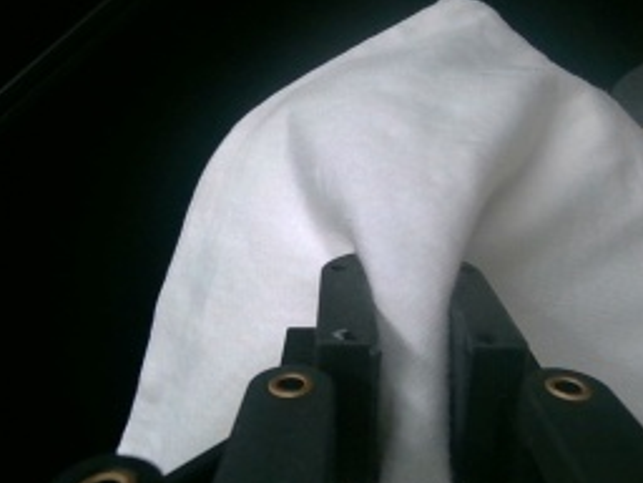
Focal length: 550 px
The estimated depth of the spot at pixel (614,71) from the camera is 135.6 cm.
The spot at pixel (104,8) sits 72.0 cm from the camera.
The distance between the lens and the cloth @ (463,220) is 9.6 cm.
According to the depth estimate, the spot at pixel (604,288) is 11.5 cm from the camera.
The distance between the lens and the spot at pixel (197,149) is 85.2 cm.
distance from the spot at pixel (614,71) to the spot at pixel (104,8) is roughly 120.7 cm
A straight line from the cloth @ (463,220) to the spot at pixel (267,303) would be 4.4 cm long.
